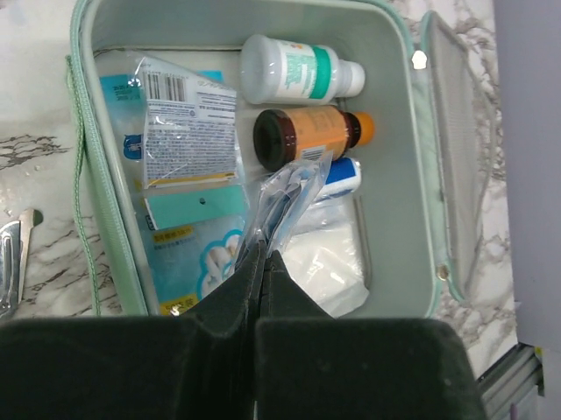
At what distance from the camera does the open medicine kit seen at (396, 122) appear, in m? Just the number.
0.274
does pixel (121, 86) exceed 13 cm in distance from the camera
Yes
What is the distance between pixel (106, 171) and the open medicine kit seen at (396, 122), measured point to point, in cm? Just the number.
21.7
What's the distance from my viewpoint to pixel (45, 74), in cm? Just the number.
20.0
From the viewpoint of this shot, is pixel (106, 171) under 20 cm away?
Yes
